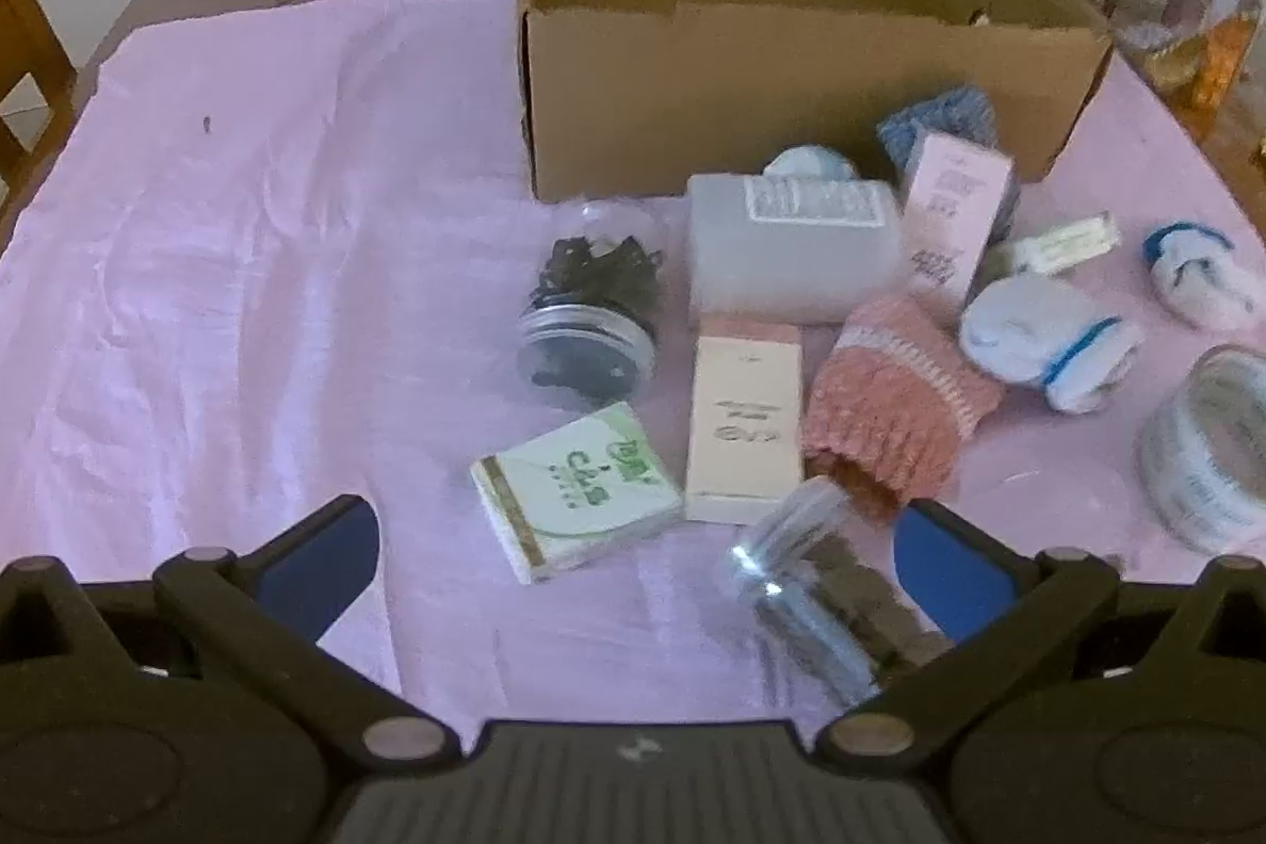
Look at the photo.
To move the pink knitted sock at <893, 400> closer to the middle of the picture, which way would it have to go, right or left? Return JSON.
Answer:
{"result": "left"}
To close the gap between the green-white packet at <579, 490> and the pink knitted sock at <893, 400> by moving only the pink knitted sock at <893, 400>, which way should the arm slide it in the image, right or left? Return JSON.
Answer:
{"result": "left"}
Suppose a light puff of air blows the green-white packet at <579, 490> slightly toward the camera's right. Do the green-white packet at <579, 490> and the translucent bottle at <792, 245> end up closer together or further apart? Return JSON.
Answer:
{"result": "closer together"}
